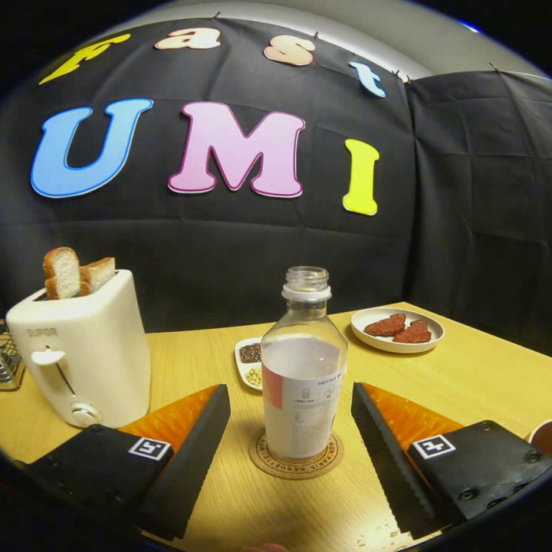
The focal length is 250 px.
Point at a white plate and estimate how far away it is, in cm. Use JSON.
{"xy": [366, 317], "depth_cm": 56.2}
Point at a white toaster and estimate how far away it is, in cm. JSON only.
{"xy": [90, 342], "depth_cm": 14.2}
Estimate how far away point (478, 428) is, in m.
0.06
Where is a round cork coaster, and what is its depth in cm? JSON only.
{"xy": [307, 468], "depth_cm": 17.2}
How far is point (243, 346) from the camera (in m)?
0.42
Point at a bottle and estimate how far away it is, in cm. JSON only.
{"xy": [304, 343], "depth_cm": 15.2}
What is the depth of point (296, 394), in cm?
15.1
